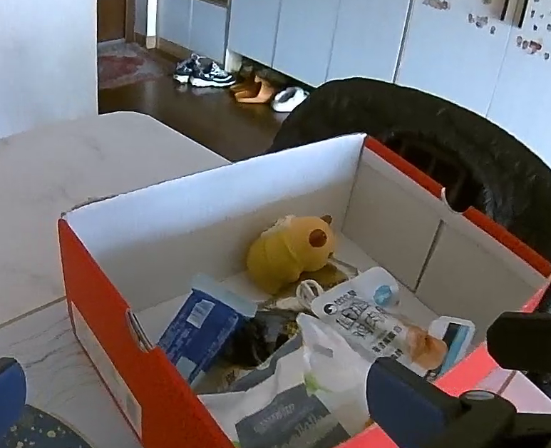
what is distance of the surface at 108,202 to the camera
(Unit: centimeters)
about 32.4 centimeters

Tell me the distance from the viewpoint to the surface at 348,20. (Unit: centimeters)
about 213.0 centimeters

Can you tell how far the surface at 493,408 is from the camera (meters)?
about 0.090 meters

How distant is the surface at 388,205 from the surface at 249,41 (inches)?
about 90.6 inches

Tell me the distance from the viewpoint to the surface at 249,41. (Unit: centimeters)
about 257.3 centimeters

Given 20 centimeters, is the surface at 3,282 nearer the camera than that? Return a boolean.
false

